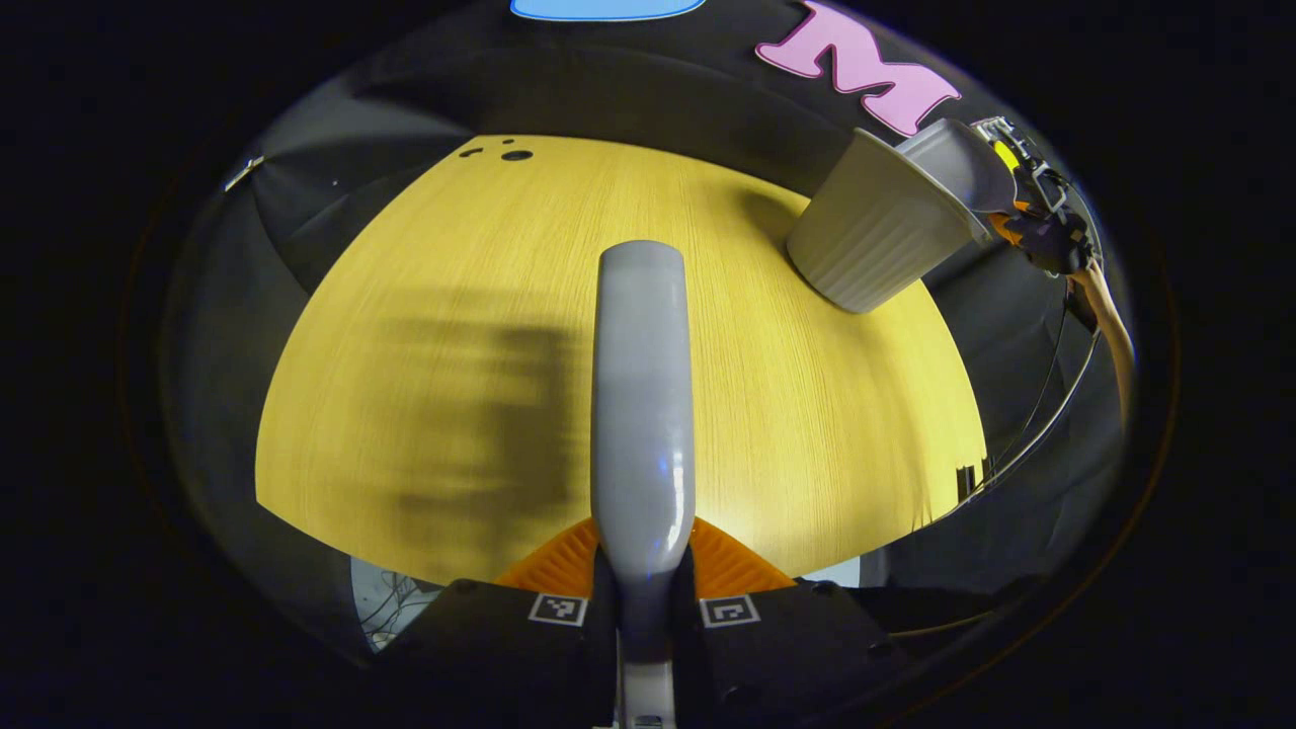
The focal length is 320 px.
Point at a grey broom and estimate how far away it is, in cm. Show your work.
Pixel: (643, 404)
Edge pixels: (591, 484), (695, 484)
Apparent size = 695 - 591 = 104 px
Real size ~ 3.6 cm
Distance = focal length * real size / apparent size = 320 * 3.6 / 104 = 11.1 cm
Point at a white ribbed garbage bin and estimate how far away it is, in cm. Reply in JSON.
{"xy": [871, 238], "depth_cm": 26.3}
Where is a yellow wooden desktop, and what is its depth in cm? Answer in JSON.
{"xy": [406, 305], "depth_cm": 23.1}
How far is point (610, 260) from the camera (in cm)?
13.3
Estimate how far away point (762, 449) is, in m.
0.257
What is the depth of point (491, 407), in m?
0.216
